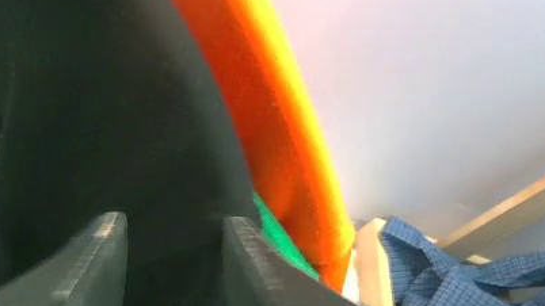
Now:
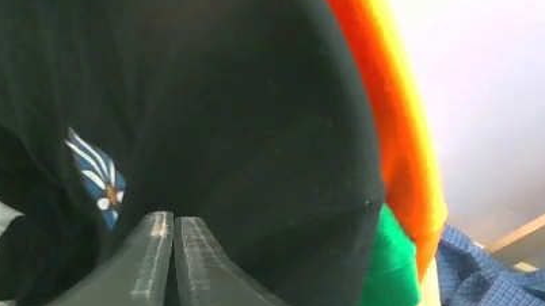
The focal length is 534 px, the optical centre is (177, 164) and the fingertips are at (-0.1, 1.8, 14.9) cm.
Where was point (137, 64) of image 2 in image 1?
out of view
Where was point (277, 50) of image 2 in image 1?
[124, 65]
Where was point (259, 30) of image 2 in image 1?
[102, 42]
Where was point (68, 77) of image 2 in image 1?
out of view
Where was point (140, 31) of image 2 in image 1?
out of view
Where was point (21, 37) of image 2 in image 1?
out of view
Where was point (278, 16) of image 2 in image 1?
[121, 26]
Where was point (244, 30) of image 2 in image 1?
[86, 42]
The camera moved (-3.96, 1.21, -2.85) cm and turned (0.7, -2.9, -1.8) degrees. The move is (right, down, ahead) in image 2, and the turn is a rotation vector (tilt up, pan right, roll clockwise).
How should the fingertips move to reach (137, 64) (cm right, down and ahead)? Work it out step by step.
Same point in image 1: out of view, so can't triangulate
Depth by eye: about 22.3 cm
Right of the camera = (x - centre x) * depth / focal length = (137 - 177) * 22.3 / 534 = -1.7 cm
Down from the camera = (y - centre y) * depth / focal length = (64 - 164) * 22.3 / 534 = -4.2 cm
Offset = (right, down, depth) - fingertips = (-1.7, -4.2, 22.3) - (-0.1, 1.8, 14.9) = (-1.6, -6.0, 7.4) cm
Between the fingers? no
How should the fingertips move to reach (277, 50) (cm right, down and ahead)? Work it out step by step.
Same point in image 1: (124, 65)
Lens distortion: small
Corrected for the turn = (124, 65) rotated by (-0.7, 2.9, 1.8) degrees = (154, 71)
Parallax in x = 154 - 277 = -123 px
Pixels from centre = 154 - 177 = -23 px
Depth = (focal length * move right - pixels from centre * move ahead) / parallax = (534 * (-3.96) - (-23) * (-2.85)) / (-123) = (-2114.64 - 65.55) / (-123) = -2180.19 / (-123) = 17.7 cm
Right of the camera = (x - centre x) * depth / focal length = (277 - 177) * 17.7 / 534 = 3.3 cm
Down from the camera = (y - centre y) * depth / focal length = (50 - 164) * 17.7 / 534 = -3.8 cm
Offset = (right, down, depth) - fingertips = (3.3, -3.8, 17.7) - (-0.1, 1.8, 14.9) = (3.4, -5.6, 2.8) cm
Between the fingers? no
